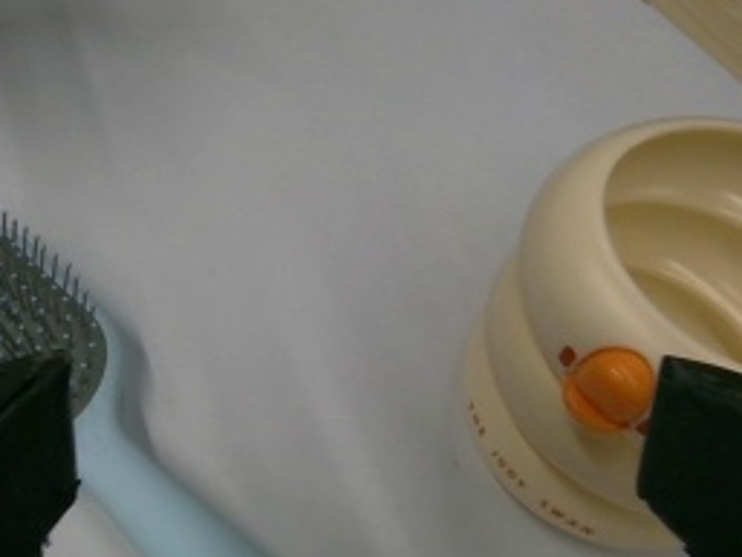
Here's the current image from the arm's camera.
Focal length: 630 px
1. Please say whether the small orange knob is too wide for gripper fingers that open to 3.6 centimeters.
A. Yes
B. No
B. No
2. To place the small orange knob at the horizontal centre of the image, should we move it left or right?
A. left
B. right
A. left
